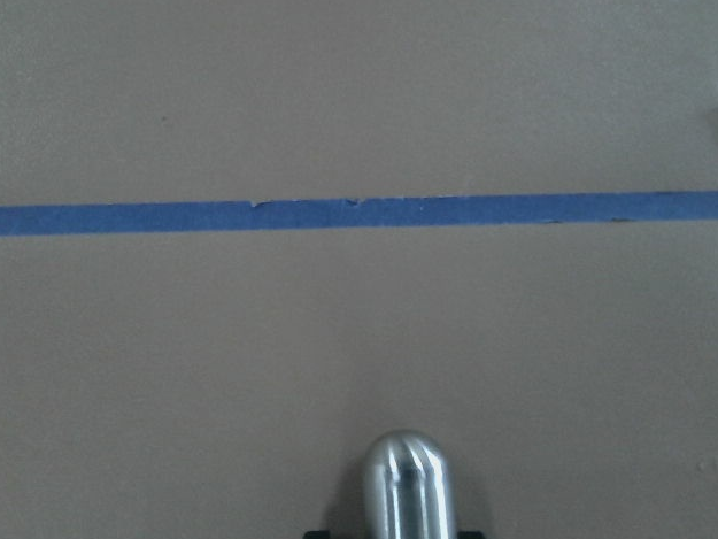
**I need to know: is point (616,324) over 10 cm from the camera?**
Yes.

